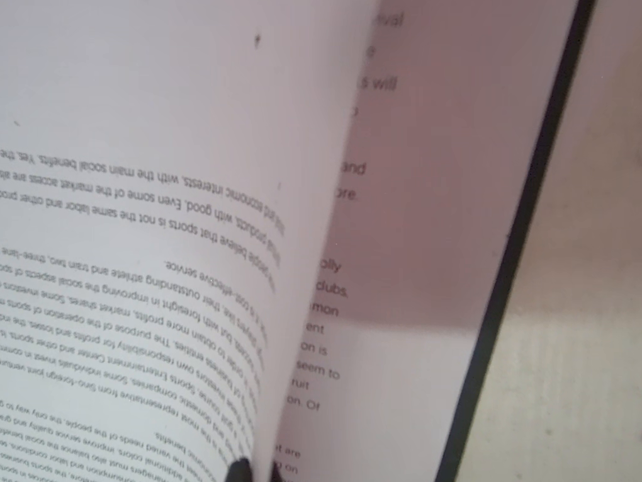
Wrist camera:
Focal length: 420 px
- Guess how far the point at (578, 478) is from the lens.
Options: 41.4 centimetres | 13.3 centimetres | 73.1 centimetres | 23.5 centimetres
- 13.3 centimetres
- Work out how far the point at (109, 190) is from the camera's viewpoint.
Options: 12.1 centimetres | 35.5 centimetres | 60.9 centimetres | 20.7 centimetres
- 12.1 centimetres
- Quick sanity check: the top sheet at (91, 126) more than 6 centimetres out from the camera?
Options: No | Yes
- Yes
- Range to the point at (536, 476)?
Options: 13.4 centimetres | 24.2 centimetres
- 13.4 centimetres
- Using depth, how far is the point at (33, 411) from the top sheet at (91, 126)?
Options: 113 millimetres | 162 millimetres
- 113 millimetres
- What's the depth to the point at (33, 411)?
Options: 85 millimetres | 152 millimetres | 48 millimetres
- 152 millimetres
